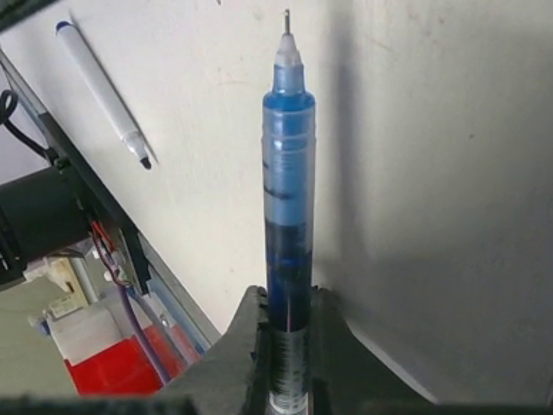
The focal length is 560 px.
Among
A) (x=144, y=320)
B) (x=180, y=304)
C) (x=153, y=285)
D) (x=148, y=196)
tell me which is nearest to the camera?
(x=148, y=196)

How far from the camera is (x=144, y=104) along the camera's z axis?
0.219 m

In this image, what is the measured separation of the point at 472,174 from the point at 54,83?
1.175 feet

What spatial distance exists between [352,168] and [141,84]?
0.126 m

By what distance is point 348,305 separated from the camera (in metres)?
0.137

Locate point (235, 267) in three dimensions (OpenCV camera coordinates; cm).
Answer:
(-1.5, 2.2, 20.3)

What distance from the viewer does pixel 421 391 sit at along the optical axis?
0.404ft

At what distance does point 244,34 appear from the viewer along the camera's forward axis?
0.419ft

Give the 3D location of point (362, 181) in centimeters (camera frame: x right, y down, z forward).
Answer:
(1.7, -0.5, 11.0)

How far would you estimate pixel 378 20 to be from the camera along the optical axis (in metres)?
0.088

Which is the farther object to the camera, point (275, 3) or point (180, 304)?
point (180, 304)

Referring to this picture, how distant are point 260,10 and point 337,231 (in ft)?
0.166

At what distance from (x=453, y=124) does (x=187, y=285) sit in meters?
0.221

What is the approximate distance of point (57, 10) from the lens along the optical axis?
0.286 m

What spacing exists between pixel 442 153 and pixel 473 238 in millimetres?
15

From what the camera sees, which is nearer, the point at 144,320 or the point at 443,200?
the point at 443,200

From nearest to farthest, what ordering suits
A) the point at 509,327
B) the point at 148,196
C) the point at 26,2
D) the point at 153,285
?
the point at 26,2
the point at 509,327
the point at 148,196
the point at 153,285

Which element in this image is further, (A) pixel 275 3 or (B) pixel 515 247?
(A) pixel 275 3

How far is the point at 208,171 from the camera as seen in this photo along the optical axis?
0.187 metres

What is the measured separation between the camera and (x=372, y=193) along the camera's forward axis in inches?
4.29

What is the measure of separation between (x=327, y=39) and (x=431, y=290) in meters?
0.051

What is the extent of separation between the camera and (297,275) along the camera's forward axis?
11.2 centimetres

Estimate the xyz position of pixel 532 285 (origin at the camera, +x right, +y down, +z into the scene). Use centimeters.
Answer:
(3.9, 1.2, 8.2)
